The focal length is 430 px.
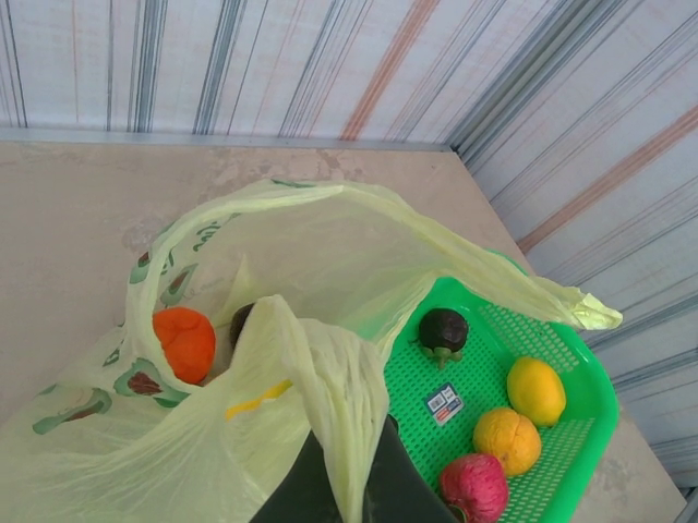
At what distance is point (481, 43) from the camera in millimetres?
708

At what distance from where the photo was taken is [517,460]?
1.493 ft

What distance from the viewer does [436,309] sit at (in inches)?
21.98

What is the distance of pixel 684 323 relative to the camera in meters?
0.66

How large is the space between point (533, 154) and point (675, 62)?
0.24 metres

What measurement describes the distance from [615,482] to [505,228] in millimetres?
482

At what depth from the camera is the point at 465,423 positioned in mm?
522

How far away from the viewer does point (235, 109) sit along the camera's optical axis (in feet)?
2.01

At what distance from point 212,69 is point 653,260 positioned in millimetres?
727

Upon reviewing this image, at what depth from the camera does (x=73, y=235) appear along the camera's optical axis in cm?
43.7

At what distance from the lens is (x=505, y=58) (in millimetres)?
767

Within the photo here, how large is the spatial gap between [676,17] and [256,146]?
649mm

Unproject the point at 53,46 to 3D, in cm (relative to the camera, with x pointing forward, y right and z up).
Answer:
(44.3, -30.6, 22.4)

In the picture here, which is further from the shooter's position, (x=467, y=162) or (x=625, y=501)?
(x=467, y=162)

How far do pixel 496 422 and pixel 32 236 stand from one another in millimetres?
531

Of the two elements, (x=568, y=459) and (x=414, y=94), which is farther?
(x=414, y=94)

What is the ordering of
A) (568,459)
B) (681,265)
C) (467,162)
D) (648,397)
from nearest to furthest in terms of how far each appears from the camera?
1. (568,459)
2. (681,265)
3. (648,397)
4. (467,162)

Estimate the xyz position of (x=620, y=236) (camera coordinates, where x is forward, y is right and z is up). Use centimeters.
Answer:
(71.4, 46.7, 3.7)

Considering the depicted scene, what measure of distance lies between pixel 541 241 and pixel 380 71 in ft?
1.47

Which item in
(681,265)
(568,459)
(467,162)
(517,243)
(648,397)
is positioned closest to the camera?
(568,459)

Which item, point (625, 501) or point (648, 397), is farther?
point (648, 397)

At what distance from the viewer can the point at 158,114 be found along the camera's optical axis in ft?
1.86

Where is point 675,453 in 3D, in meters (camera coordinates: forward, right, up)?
(0.686, 0.539, -0.318)
